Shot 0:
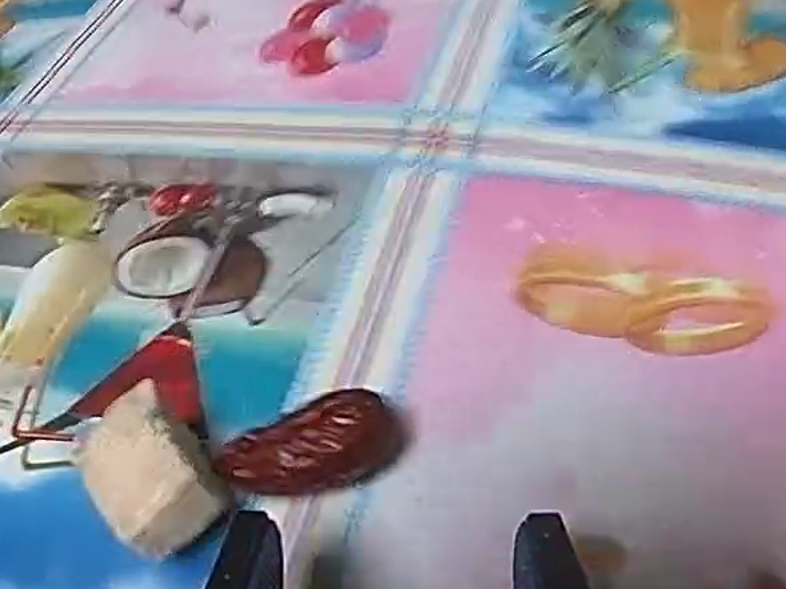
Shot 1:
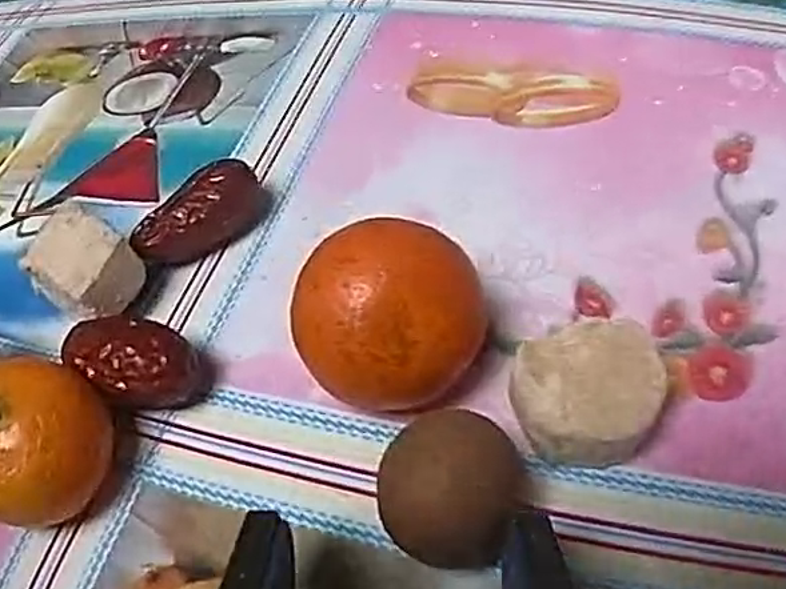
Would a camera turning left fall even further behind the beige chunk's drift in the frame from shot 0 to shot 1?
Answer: yes
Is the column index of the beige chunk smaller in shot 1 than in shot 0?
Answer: no
